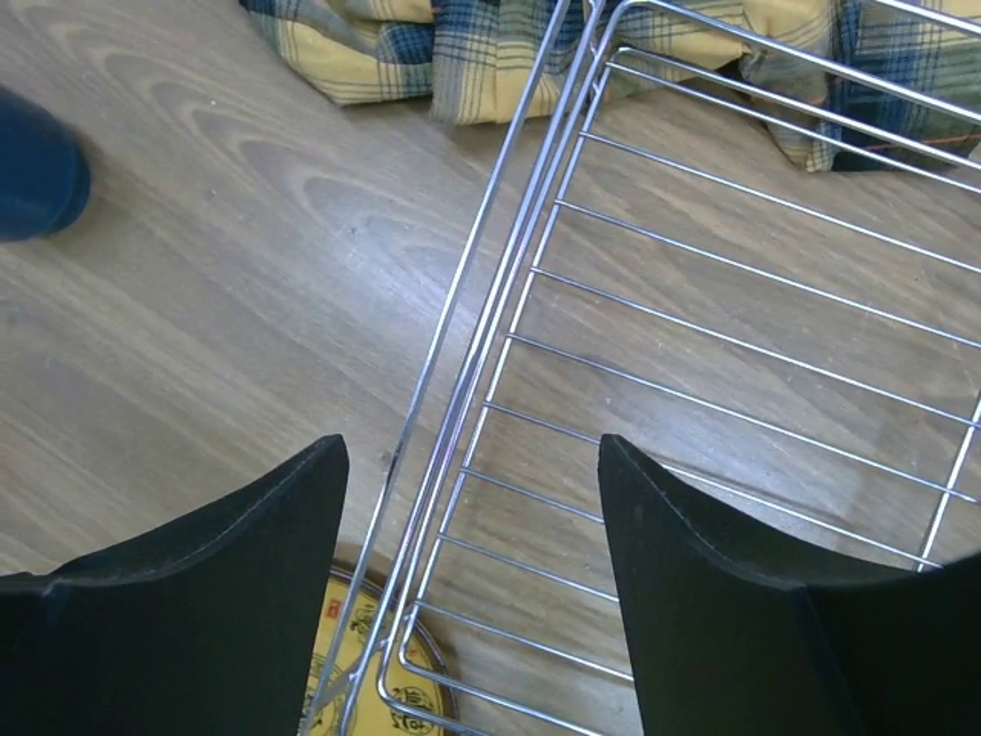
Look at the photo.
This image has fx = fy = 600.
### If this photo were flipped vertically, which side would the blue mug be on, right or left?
Left

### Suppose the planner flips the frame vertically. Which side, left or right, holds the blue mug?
Left

